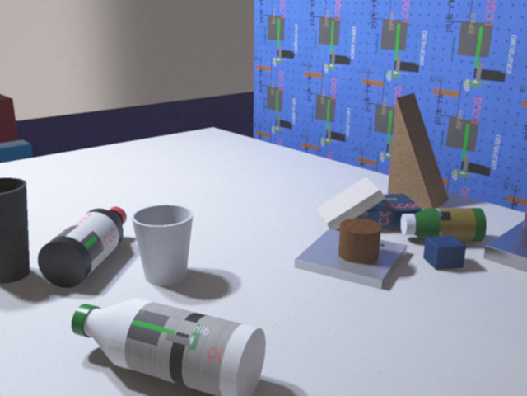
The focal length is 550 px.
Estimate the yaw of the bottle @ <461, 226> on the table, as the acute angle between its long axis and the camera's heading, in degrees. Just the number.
89

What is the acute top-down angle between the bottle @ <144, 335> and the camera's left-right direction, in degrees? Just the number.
22

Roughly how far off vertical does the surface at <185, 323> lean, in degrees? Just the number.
76

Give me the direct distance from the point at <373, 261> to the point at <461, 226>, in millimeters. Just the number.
155

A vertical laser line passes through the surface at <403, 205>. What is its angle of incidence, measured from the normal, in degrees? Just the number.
0

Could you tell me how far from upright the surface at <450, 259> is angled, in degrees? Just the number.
0

